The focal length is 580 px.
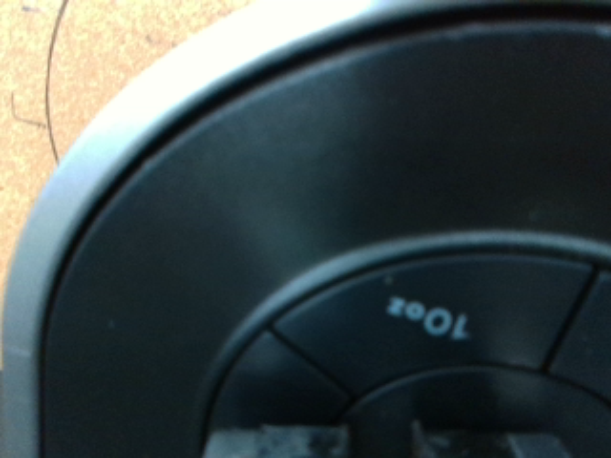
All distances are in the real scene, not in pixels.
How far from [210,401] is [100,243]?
0.023m

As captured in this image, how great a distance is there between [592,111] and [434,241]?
18 mm

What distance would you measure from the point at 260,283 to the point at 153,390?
0.068 ft

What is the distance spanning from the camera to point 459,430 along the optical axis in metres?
0.065

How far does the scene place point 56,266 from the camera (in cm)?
6.5

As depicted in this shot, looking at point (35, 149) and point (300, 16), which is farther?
point (35, 149)

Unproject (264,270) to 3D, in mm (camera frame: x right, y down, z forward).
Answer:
(-5, 4, 61)

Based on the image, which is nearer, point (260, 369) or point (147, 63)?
point (260, 369)

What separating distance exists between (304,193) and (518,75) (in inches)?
0.85

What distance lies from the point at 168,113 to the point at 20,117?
390mm

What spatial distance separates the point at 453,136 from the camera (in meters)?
0.052

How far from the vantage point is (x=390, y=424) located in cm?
6.7

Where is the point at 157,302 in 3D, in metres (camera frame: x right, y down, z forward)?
(-0.017, 0.008, 0.065)

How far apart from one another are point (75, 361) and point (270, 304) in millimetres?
26

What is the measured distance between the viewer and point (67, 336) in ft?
0.226

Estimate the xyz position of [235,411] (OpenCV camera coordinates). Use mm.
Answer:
(-9, 22, 69)

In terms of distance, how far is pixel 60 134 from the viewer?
39.5 centimetres

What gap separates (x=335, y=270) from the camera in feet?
0.195

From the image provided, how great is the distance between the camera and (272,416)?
0.069 m

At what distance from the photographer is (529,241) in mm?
55

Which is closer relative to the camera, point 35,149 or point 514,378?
point 514,378
